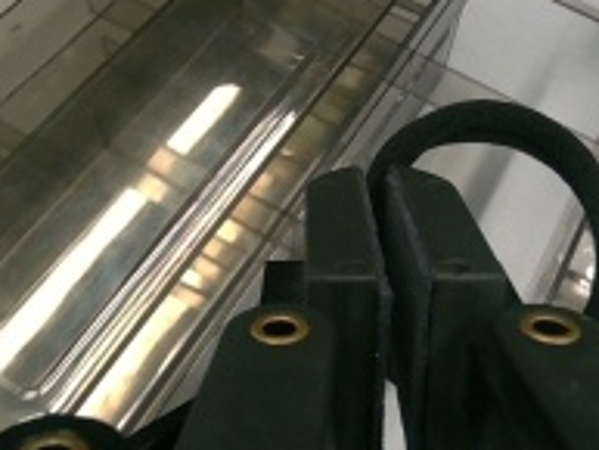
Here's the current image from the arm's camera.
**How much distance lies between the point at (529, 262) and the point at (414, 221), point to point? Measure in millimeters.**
189 millimeters

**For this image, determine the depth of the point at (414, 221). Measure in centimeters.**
9.9 centimeters

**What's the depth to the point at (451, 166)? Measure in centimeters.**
29.6 centimeters

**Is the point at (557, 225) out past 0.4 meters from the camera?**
No

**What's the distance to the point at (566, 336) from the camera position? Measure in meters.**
0.075 meters

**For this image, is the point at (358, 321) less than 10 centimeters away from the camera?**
Yes

